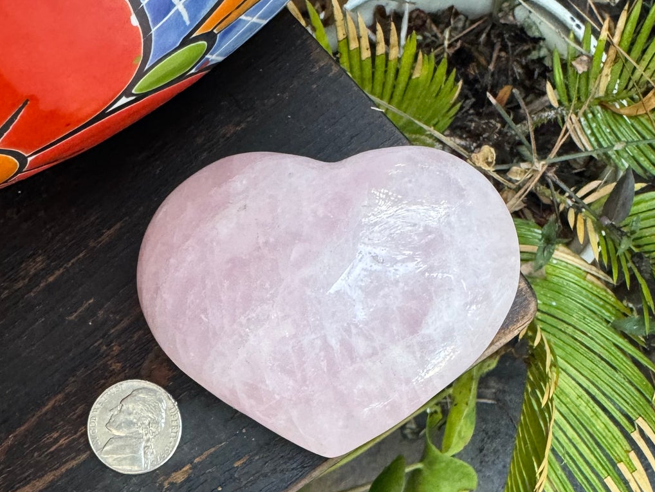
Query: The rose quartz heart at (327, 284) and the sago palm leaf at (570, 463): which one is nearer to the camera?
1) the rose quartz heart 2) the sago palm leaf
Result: 1) the rose quartz heart
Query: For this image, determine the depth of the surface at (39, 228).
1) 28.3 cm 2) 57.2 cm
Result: 1) 28.3 cm
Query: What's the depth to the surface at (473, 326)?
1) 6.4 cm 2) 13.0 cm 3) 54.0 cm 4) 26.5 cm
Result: 4) 26.5 cm
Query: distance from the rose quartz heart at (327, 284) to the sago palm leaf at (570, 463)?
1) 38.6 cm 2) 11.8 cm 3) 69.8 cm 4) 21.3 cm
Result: 2) 11.8 cm
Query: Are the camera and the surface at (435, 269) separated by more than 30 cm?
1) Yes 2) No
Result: 2) No
